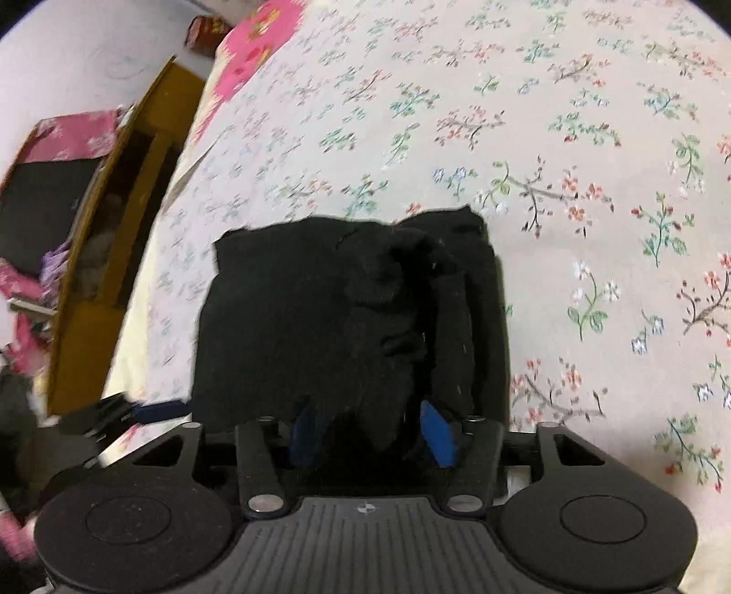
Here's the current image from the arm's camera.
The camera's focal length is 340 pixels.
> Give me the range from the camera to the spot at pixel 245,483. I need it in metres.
That's 0.061 metres.
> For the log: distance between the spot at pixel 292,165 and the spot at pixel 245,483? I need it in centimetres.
I get 32.8 centimetres.
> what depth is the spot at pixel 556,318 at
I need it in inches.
Maybe 6.0 inches.
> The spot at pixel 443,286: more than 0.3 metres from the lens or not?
nope
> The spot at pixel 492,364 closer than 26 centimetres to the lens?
yep
